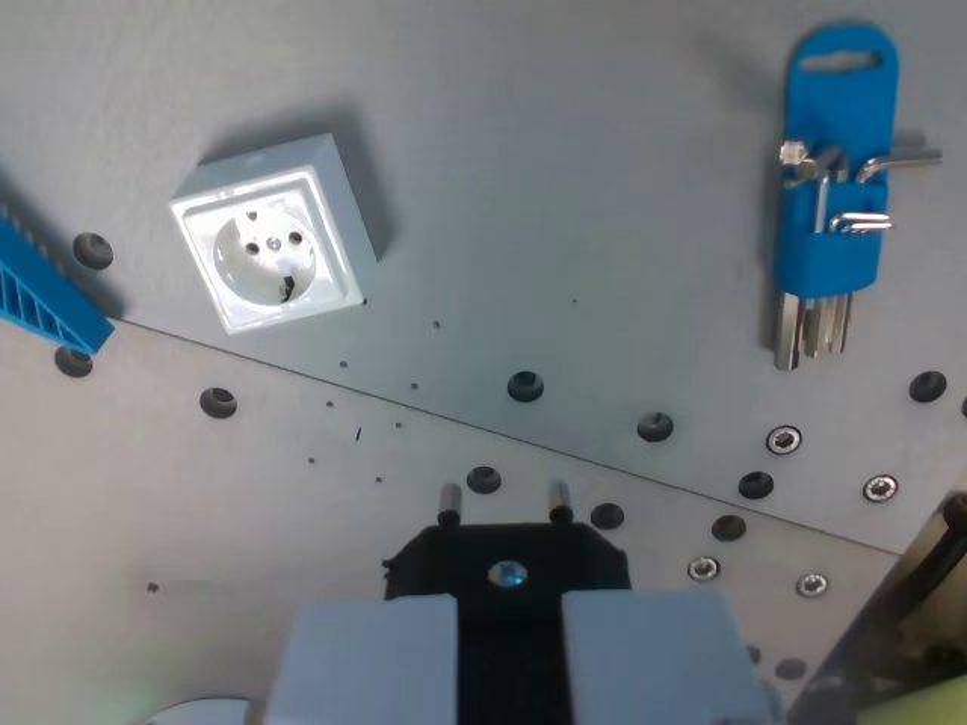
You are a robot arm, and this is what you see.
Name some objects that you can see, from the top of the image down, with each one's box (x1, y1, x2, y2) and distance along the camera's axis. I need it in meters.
blue hex key set: [774, 24, 941, 370]; 0.376 m
blue plastic part: [775, 26, 899, 299]; 0.385 m
white power socket: [171, 134, 376, 334]; 0.381 m
blue plastic part: [0, 219, 113, 355]; 0.396 m

